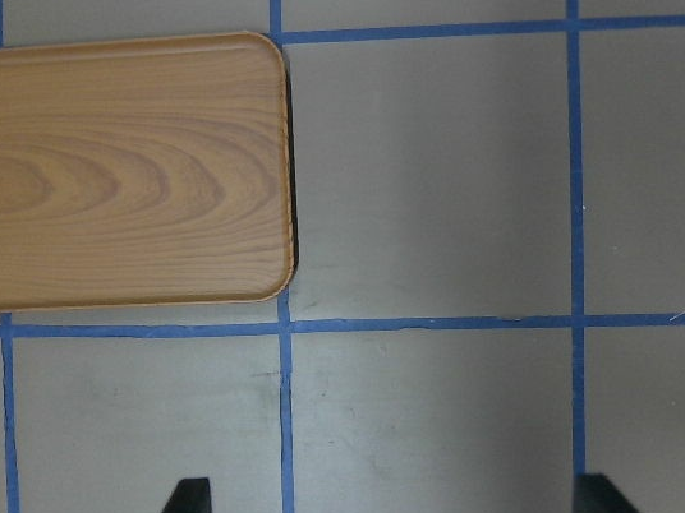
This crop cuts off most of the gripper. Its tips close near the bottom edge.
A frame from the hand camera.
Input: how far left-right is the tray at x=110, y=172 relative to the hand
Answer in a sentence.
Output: That's 20.8 cm left.
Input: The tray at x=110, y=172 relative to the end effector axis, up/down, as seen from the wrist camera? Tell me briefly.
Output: Around 11.0 cm up, I think.
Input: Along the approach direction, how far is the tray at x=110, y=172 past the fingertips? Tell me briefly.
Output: Roughly 35.1 cm ahead of the tips.
